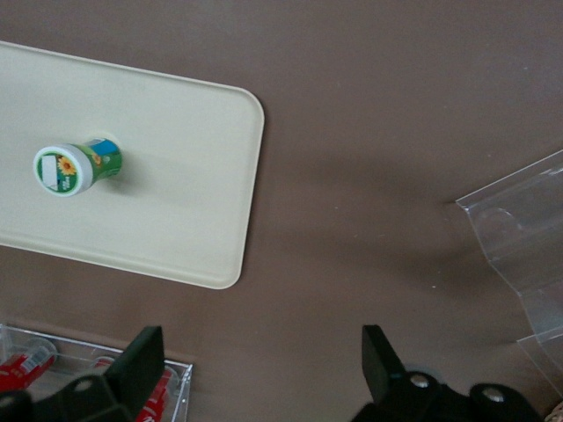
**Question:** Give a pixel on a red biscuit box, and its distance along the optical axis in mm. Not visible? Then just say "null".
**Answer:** null

